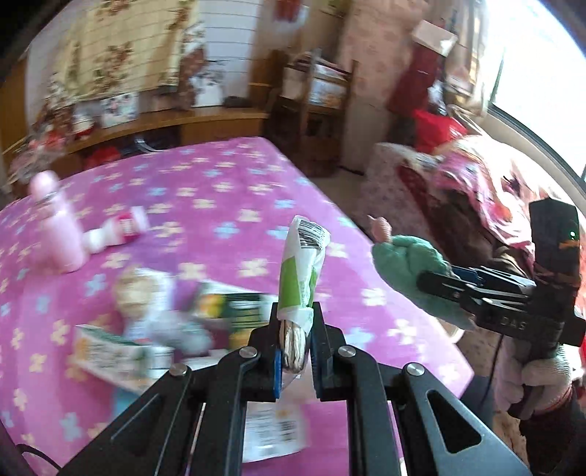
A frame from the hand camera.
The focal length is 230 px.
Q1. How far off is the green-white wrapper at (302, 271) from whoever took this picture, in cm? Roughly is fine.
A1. I'd say 10 cm.

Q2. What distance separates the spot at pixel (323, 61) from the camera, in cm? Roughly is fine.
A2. Approximately 106 cm.

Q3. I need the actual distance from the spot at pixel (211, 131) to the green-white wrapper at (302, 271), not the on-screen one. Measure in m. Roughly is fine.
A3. The distance is about 1.41 m.

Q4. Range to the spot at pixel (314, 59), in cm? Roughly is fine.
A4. Roughly 98 cm.

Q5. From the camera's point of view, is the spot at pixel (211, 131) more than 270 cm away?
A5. No.

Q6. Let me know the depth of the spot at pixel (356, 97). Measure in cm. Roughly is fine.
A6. Estimated at 134 cm.

